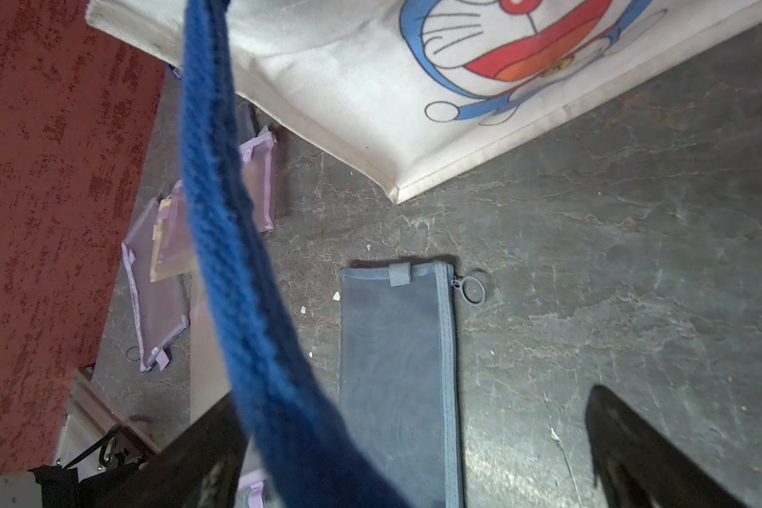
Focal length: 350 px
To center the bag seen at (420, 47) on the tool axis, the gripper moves 2 millimetres right and 81 millimetres up.
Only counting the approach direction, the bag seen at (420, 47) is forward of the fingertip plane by 129 millimetres.
